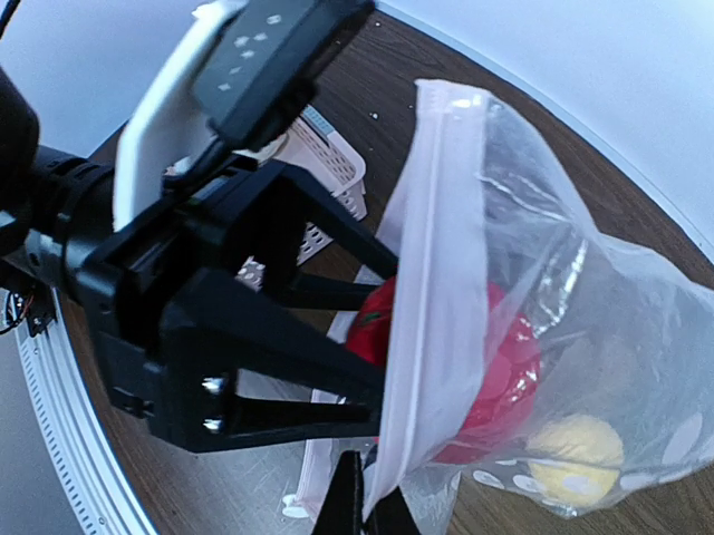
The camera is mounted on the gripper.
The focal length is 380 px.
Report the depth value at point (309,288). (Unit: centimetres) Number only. 17.4
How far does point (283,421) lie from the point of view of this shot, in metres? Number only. 0.109
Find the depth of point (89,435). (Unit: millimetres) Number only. 366
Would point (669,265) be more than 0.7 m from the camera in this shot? No
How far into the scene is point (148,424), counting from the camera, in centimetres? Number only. 9.9
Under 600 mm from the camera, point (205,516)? Yes
